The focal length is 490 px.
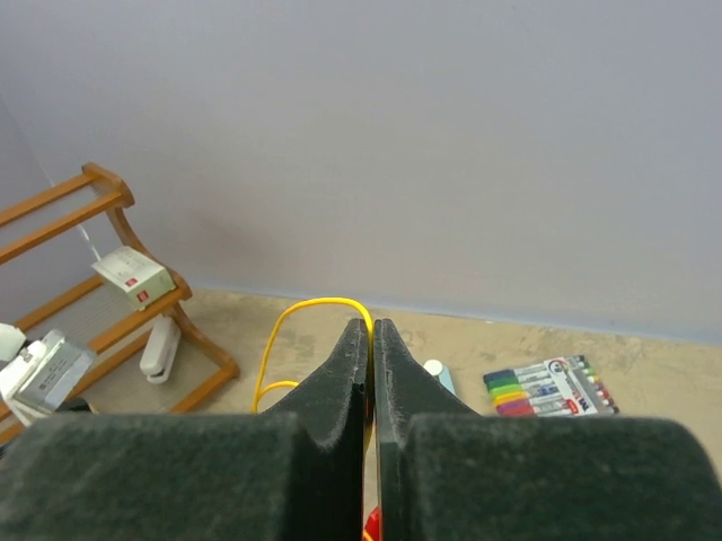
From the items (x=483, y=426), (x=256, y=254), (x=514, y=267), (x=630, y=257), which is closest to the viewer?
(x=483, y=426)

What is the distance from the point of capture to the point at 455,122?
1.861 feet

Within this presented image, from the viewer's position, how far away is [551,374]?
636 millimetres

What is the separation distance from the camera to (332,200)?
69.2cm

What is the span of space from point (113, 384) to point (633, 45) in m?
0.79

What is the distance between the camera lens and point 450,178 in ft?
2.02

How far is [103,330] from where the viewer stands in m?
0.63

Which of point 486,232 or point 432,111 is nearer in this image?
point 432,111

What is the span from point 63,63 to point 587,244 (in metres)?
0.74

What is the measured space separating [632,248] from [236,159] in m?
0.54

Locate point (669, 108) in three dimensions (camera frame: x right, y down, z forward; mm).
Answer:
(316, -166, 490)

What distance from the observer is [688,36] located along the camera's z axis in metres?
0.45

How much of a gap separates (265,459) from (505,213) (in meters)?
0.63

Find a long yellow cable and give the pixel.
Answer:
(337,301)

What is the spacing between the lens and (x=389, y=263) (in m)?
0.74

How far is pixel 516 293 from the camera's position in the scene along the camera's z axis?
2.308ft

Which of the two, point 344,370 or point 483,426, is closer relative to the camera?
point 483,426

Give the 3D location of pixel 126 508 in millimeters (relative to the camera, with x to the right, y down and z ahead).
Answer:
(-15, 15, 31)
